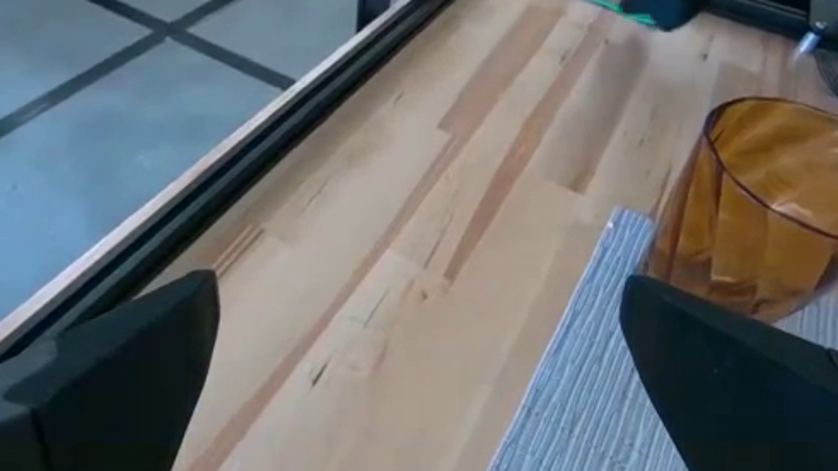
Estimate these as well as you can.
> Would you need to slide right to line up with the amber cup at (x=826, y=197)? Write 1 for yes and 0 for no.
1
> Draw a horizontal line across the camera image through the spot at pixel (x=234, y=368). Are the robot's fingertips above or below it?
above
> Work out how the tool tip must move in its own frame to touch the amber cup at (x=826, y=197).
20.7 cm right, then 3.1 cm down, then 15.7 cm forward
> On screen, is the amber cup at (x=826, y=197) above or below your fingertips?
above
